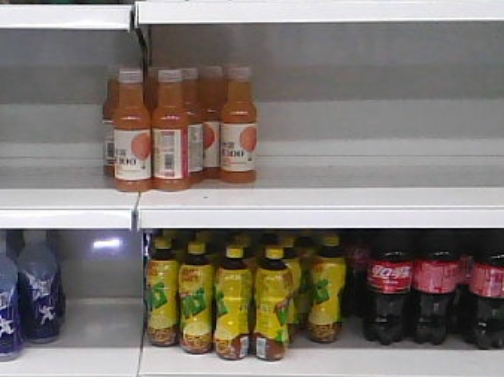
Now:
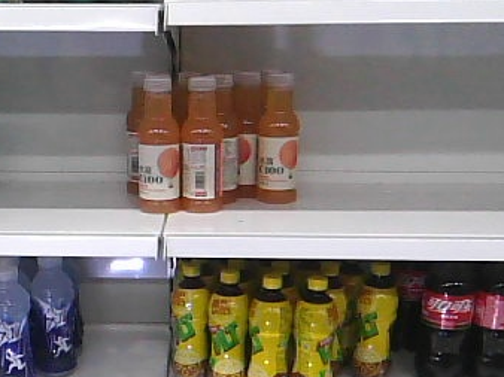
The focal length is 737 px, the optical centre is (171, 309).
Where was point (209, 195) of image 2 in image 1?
[177, 175]
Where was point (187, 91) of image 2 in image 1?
[156, 82]
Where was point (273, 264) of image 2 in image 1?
[235, 236]
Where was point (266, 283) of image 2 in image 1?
[229, 253]
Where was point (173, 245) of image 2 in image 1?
[146, 217]
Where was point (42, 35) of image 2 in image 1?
[24, 32]
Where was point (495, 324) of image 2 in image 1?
[431, 287]
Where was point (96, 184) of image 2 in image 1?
[75, 168]
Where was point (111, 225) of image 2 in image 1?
[90, 201]
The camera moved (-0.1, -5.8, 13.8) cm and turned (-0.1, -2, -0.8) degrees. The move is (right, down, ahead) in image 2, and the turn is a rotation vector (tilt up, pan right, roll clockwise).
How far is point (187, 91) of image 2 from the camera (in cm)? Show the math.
In image 1: (156, 82)
Lens distortion: small
With the camera's turn undone = (156, 82) rotated by (0.1, 2, 0.8) degrees = (185, 81)
Parallax in y = 81 − 91 = -10 px
Pixels from centre = 81 − 309 = -228 px
Depth = (focal length × move down − pixels from centre × move ahead) / parallax = (737 × (-5.8) − (-228) × 13.8) / (-10) = (-4274.6 − (-3146.4)) / (-10) = -1128.2 / (-10) = 112.8 cm
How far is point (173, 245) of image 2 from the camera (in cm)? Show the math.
In image 1: (146, 217)
Lens distortion: small
With the camera's turn undone = (146, 217) rotated by (0.1, 2, 0.8) degrees = (173, 216)
Parallax in y = 216 − 245 = -29 px
Pixels from centre = 216 − 309 = -93 px
Depth = (focal length × move down − pixels from centre × move ahead) / parallax = (737 × (-5.8) − (-93) × 13.8) / (-29) = (-4274.6 − (-1283.4)) / (-29) = -2991.2 / (-29) = 103.1 cm
